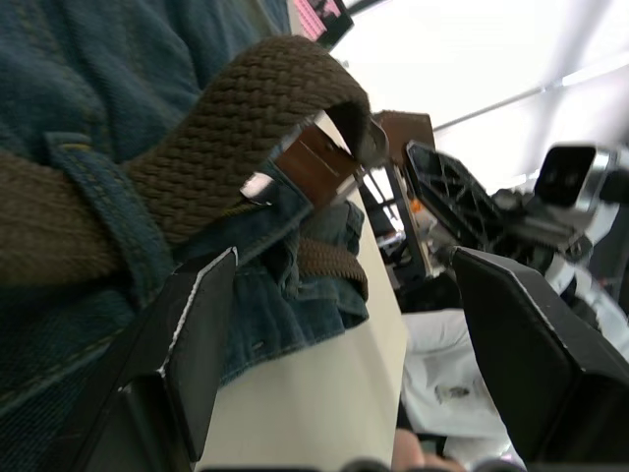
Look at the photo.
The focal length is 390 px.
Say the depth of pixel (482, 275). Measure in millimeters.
About 83 mm.

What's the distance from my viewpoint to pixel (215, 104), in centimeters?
11.0 cm, roughly.

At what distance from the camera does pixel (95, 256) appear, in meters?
I'd say 0.091 m.

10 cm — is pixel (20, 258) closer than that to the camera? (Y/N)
Y

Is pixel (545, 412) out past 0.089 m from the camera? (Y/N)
N

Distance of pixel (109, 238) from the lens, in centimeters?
Looks like 9.4 cm.

